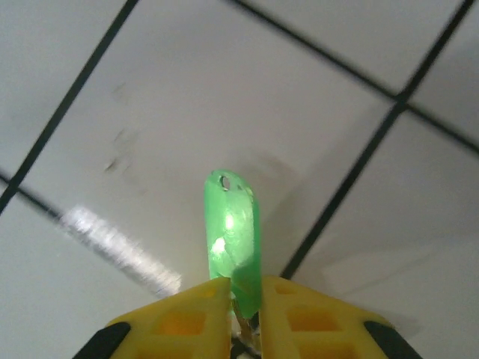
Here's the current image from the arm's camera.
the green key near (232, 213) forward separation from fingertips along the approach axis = 0.6 centimeters
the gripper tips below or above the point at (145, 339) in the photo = above
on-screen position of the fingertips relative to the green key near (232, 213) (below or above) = below
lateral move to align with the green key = left 0.4 centimeters
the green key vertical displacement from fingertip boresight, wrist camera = up 2.5 centimeters
